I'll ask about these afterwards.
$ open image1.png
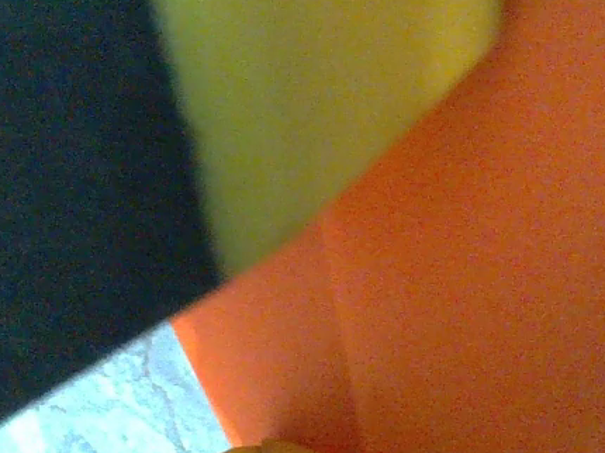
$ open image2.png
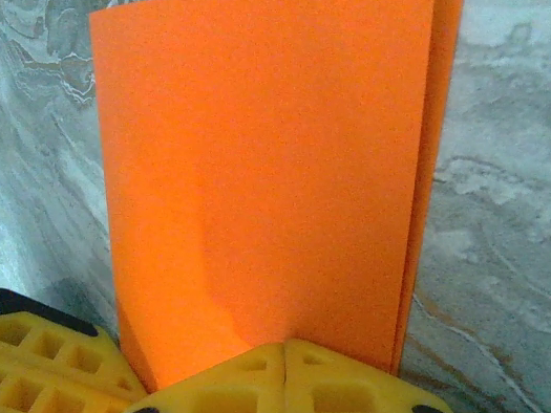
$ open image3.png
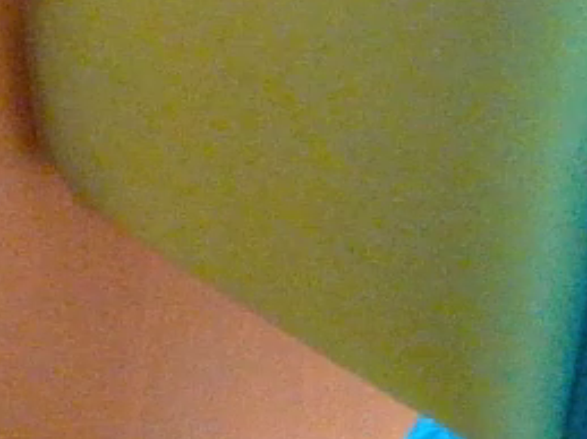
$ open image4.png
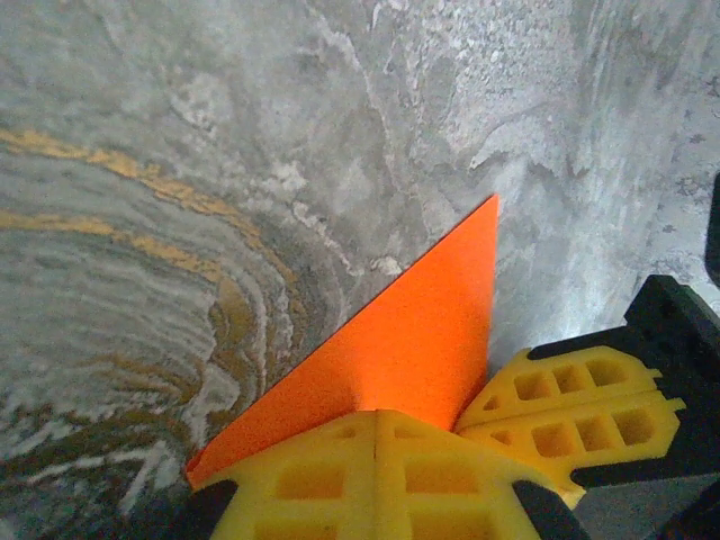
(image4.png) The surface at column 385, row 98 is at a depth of 72 millimeters.
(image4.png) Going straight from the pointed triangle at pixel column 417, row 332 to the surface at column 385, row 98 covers 55 millimeters.
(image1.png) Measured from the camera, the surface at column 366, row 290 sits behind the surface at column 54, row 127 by 38 millimeters.
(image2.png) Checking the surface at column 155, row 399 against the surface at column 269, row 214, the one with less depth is the surface at column 155, row 399.
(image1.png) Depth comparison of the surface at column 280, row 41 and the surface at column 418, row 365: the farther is the surface at column 418, row 365.
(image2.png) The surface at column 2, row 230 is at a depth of 218 millimeters.
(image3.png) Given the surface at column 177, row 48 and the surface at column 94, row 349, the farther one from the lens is the surface at column 94, row 349.
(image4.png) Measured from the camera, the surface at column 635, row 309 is 171 millimeters away.
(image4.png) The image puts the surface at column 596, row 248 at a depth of 266 millimeters.
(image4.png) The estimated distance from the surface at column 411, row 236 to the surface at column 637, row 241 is 424 millimeters.
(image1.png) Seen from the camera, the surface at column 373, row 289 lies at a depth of 68 millimeters.
